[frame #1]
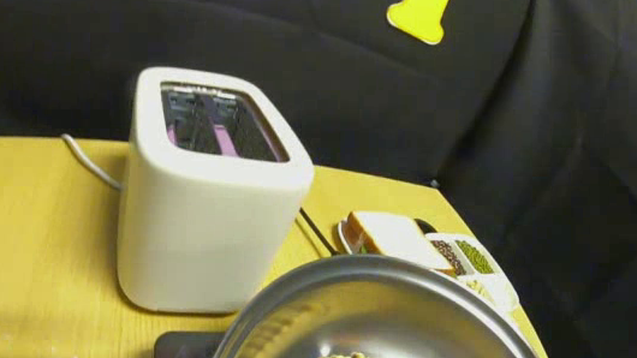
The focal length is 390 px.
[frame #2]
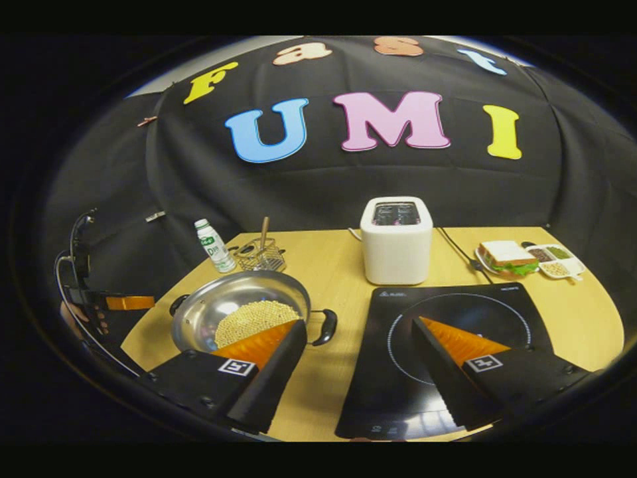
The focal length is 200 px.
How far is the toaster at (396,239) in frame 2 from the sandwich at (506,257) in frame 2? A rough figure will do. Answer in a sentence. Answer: The distance from the toaster at (396,239) in frame 2 to the sandwich at (506,257) in frame 2 is 10 in.
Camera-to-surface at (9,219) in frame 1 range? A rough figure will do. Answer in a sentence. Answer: The surface at (9,219) in frame 1 is at a depth of 12 in.
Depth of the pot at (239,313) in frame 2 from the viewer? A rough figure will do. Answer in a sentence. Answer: The pot at (239,313) in frame 2 lies at roughly 14 in from the camera.
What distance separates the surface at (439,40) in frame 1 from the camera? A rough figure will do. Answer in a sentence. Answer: From the lens, the surface at (439,40) in frame 1 is about 29 in away.
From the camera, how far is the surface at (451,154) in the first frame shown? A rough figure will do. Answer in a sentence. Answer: The distance between the lens and the surface at (451,154) in the first frame shown is 39 in.
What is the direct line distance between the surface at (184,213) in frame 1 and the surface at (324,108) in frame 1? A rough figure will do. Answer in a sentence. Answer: The real-world distance between the surface at (184,213) in frame 1 and the surface at (324,108) in frame 1 is approximately 22 in.
